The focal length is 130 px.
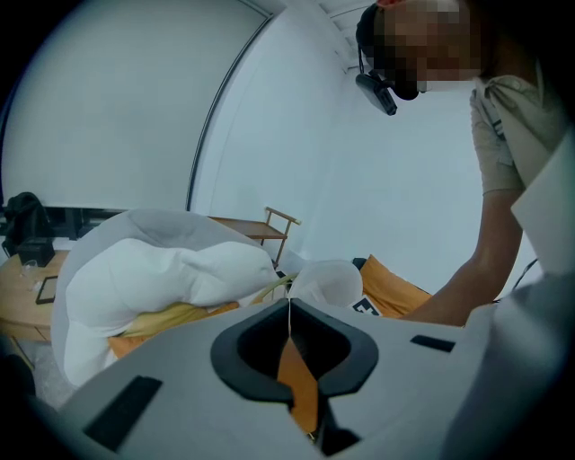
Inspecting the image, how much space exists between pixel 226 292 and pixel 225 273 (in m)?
0.064

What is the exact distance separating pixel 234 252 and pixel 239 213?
2.321 ft

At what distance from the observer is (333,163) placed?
1258 mm

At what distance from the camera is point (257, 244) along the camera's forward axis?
1.359ft

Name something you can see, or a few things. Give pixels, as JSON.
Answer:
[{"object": "orange cushion", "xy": [300, 387]}]

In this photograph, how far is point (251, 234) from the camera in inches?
29.24

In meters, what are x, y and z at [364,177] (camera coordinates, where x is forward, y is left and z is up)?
(1.067, -0.697, 0.461)

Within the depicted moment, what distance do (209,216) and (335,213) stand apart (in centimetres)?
107.0

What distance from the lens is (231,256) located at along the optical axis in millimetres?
319

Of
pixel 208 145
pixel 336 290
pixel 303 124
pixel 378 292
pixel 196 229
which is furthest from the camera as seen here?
pixel 303 124

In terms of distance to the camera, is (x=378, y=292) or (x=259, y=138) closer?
(x=378, y=292)

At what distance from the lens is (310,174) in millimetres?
1251

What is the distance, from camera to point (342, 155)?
1194 mm

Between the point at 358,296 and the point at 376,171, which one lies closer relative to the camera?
the point at 358,296

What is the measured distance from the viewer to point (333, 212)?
4.149 feet

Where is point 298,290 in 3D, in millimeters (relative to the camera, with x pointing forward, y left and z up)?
(350, -34, -169)

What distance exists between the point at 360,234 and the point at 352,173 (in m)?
0.570

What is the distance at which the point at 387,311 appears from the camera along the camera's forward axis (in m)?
0.677
